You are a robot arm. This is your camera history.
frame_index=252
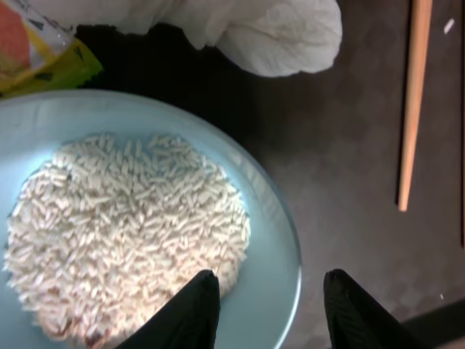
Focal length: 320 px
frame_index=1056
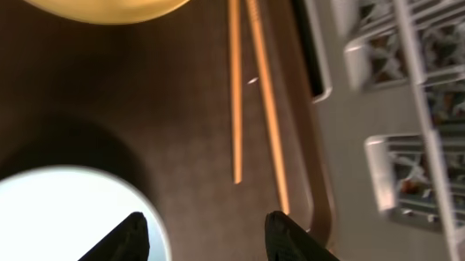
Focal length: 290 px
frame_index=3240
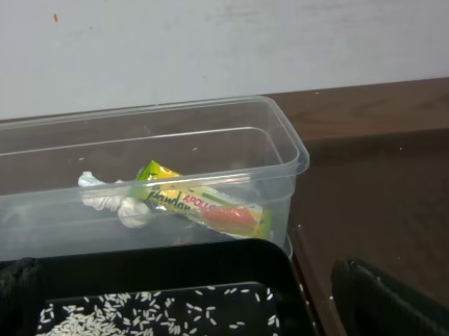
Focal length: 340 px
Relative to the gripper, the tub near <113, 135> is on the left.
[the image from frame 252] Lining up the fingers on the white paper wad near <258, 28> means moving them 0.2 cm to the left and 7.0 cm up.
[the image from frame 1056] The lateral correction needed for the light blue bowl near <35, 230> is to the left.
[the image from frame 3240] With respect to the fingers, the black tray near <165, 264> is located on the left.
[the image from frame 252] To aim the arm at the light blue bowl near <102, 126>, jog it 5.9 cm to the left and 3.8 cm up.
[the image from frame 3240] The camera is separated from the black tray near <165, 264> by 27.7 cm.
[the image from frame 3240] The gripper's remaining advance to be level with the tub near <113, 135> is 26.0 cm.
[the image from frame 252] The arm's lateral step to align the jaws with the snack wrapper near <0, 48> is 8.9 cm to the left.
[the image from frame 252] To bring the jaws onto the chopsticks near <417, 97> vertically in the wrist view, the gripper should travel 4.1 cm up.
